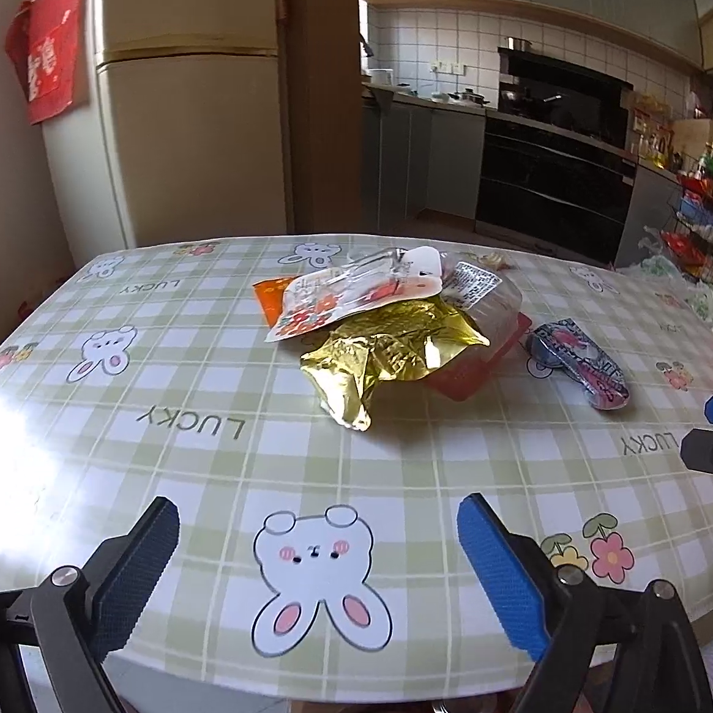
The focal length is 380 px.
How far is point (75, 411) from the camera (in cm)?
29.8
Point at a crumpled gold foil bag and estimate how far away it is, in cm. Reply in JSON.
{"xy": [383, 355], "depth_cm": 25.7}
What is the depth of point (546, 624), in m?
0.056
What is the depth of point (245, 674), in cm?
15.5
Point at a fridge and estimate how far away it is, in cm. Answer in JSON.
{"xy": [196, 108], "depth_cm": 57.8}
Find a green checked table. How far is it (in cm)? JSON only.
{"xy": [196, 428], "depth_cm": 28.2}
